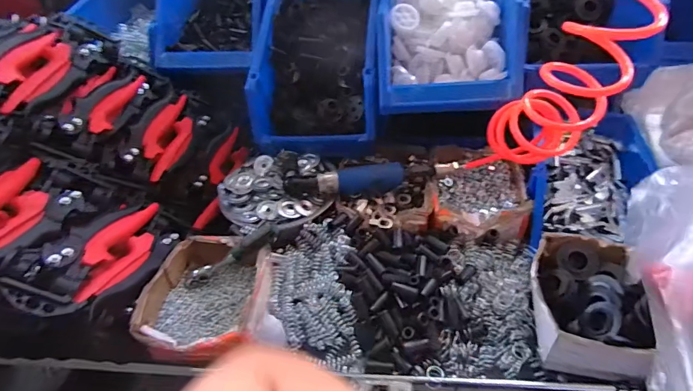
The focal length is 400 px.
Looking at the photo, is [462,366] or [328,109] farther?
[328,109]

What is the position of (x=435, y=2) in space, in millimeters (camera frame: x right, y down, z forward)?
(139, -301, 633)

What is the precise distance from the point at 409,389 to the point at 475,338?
0.330ft

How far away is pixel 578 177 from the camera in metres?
0.577

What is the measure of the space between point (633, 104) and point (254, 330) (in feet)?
2.317

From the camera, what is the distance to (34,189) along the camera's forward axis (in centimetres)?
46.3

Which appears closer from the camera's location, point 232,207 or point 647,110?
point 232,207

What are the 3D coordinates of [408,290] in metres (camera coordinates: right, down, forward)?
(0.075, 0.115, 0.492)

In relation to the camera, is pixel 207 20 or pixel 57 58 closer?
pixel 57 58

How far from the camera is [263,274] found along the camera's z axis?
0.497m

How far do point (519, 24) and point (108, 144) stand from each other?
1.932 feet

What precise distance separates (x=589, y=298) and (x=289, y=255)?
0.361 m

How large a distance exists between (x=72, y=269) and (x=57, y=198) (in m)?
0.095

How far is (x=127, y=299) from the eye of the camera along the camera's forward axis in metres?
0.485

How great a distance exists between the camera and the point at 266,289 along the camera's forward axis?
1.662ft

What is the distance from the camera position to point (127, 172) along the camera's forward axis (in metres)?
0.575

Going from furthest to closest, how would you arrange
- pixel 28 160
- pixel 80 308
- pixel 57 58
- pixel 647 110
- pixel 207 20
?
pixel 207 20 → pixel 647 110 → pixel 57 58 → pixel 28 160 → pixel 80 308

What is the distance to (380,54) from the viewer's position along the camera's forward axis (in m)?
0.564

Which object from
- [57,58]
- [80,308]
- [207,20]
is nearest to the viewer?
[80,308]

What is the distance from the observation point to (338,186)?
1.886 feet

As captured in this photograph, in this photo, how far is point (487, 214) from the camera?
22.17 inches

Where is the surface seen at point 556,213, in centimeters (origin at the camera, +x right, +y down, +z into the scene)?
(28.4, 2.5, 54.8)

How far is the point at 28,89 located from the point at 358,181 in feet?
1.444
